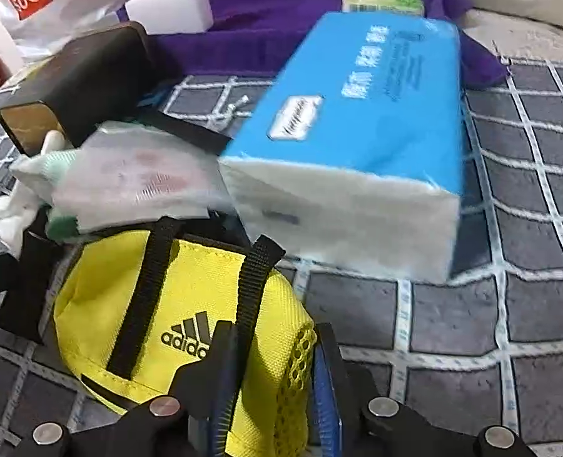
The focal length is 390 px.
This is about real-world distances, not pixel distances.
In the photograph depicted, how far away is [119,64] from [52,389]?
235 millimetres

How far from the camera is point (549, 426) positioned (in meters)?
0.09

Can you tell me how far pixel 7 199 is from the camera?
8.48 inches

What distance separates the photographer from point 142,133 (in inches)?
8.27

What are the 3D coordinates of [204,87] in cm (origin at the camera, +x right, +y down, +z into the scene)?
(-6.1, -11.2, 28.7)

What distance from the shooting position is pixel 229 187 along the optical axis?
148mm

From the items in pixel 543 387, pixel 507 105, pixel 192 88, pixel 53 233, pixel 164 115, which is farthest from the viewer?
pixel 192 88

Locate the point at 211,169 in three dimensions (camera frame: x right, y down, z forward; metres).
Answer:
(-0.034, -0.029, 0.184)

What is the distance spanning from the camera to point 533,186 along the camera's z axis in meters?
0.17

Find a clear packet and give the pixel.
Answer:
(141, 179)

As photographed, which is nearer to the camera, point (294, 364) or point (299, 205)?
point (294, 364)

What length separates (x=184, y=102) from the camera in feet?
0.91

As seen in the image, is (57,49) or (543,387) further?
(57,49)

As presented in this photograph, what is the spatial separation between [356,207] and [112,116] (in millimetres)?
222

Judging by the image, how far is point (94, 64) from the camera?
24.0cm

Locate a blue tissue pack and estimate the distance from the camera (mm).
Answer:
[366, 123], 133 mm

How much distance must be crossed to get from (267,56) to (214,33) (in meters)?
0.05

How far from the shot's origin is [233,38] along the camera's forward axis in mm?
267
